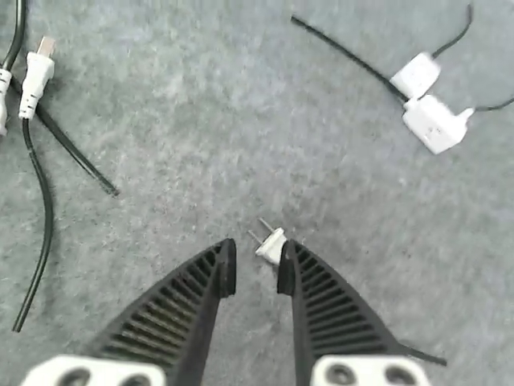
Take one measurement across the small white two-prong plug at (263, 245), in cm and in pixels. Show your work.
Real span ≈ 2.4 cm
Edge pixels: (259, 256), (272, 228)
Span in the image = √((272 − 259)² + (256 − 228)²) = 31 px
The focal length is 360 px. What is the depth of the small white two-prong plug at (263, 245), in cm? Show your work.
Distance from the camera = focal length × real span ÷ span in the image = 360 × 2.4 ÷ 31 = 27.9 cm
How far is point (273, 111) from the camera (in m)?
0.292
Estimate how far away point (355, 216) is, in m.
0.295
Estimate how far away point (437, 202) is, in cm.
32.8
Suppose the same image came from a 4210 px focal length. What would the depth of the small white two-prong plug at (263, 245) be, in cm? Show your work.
Distance from the camera = focal length × real span ÷ span in the image = 4210 × 2.4 ÷ 31 = 325.9 cm
